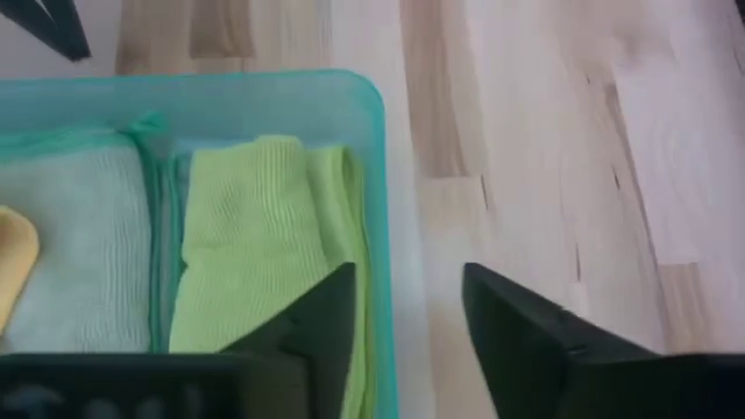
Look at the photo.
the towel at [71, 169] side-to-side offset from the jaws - 17.1 centimetres to the left
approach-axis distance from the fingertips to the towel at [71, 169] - 9.8 centimetres
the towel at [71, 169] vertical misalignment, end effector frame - 0.7 centimetres up
